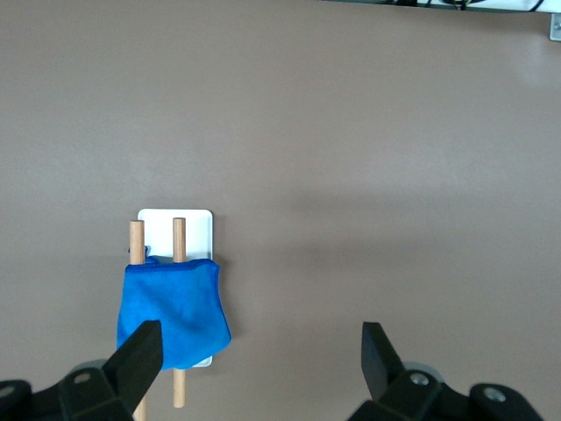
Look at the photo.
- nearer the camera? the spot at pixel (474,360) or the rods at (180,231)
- The rods at (180,231).
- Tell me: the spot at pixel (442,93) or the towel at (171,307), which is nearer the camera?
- The towel at (171,307).
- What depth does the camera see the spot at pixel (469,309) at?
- About 575 millimetres.
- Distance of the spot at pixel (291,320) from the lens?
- About 540 millimetres.
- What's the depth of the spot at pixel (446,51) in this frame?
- About 541 millimetres.
